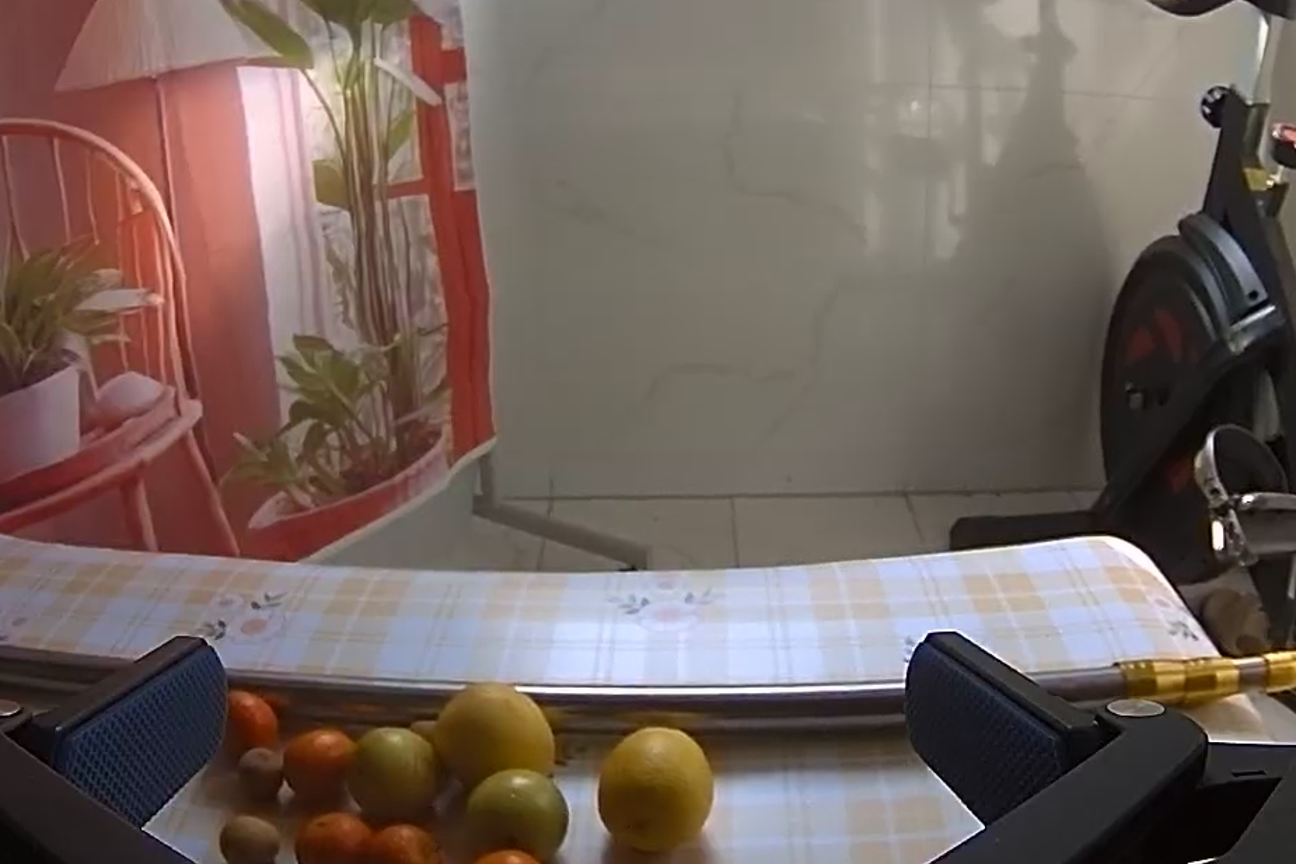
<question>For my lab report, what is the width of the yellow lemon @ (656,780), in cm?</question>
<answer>5.3 centimetres.</answer>
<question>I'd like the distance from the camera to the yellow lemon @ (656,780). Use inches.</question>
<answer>17.7 inches.</answer>
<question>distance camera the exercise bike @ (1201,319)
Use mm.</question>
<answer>1111 millimetres.</answer>
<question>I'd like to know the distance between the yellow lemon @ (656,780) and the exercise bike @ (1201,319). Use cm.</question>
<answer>102.9 centimetres.</answer>
